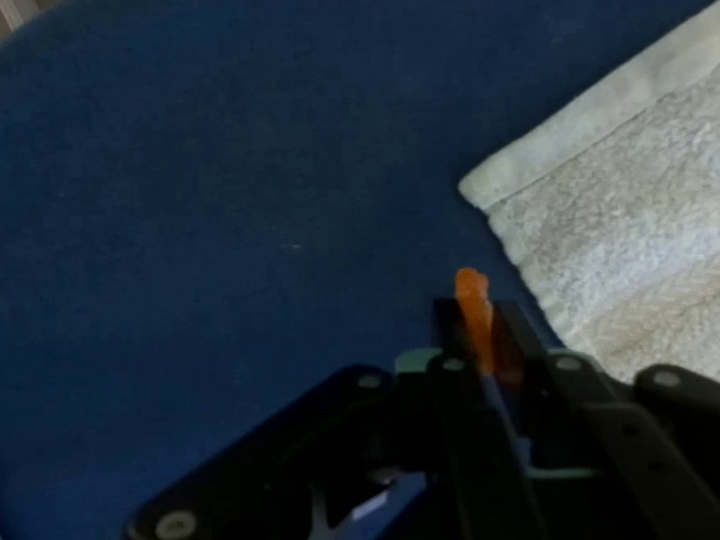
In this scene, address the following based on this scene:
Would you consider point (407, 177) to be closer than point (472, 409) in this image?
No

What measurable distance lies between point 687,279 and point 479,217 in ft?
0.224

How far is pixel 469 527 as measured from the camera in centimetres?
7.4

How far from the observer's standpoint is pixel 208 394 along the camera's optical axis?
0.214 m

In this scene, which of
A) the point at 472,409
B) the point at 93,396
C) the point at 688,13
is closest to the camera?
the point at 472,409

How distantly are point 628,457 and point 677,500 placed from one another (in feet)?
0.038

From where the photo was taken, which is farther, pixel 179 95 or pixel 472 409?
pixel 179 95

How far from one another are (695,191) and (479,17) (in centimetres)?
8.4

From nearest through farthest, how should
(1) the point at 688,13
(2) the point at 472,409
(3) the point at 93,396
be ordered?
(2) the point at 472,409
(1) the point at 688,13
(3) the point at 93,396

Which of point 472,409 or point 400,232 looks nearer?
point 472,409

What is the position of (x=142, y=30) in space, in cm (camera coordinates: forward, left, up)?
(18.8, 6.8, 7.5)

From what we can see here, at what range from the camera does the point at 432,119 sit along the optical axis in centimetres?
18.6

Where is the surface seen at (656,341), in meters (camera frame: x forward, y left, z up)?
(0.190, -0.095, -0.023)

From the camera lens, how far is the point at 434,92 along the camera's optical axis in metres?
0.185

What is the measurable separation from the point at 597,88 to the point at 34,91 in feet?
0.585

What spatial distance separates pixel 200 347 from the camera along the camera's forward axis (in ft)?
0.689

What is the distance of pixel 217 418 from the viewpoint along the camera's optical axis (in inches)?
8.47

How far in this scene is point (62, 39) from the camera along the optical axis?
0.191 m

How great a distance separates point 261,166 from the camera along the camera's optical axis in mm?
195

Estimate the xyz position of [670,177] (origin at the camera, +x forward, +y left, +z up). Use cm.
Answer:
(17.9, -9.4, 2.8)

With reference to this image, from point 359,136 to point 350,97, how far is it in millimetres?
12

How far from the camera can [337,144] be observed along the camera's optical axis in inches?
7.52

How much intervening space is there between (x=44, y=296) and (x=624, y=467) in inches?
7.69
